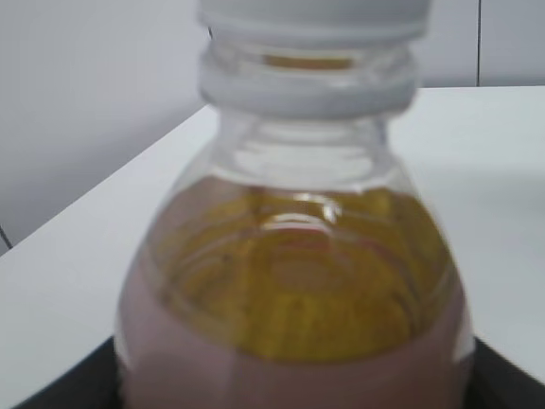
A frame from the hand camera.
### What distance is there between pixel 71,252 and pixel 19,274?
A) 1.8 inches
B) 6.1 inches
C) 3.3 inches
A)

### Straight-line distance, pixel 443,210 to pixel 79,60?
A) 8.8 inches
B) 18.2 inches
B)

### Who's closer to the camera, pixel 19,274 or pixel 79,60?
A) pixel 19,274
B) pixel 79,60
A)

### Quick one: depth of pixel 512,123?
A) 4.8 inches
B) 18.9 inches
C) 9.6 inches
B)

